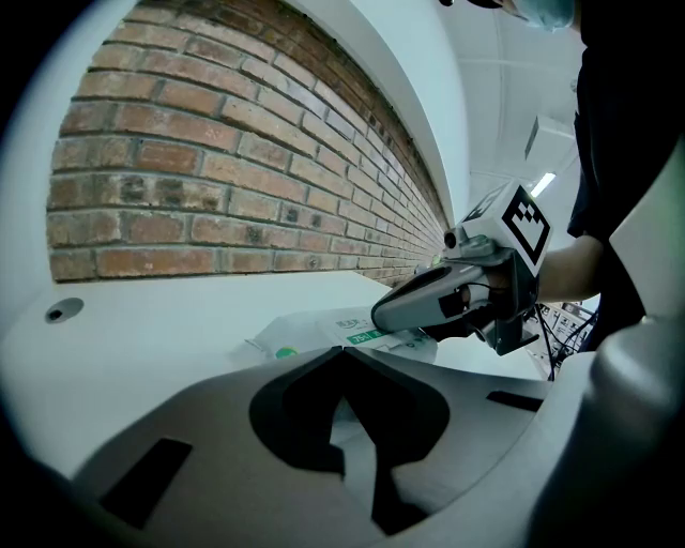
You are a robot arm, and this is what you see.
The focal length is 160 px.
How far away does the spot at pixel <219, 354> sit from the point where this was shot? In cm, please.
13.9
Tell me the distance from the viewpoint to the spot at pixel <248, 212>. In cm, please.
29.7
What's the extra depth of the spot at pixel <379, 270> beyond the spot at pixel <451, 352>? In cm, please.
61.2
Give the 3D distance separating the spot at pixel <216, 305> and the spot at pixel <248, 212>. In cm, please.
19.7
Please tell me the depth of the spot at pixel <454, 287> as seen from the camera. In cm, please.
11.4
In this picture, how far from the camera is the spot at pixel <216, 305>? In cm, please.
20.9
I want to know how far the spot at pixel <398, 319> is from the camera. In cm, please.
13.9
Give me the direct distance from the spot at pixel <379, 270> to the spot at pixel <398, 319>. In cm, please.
73.3
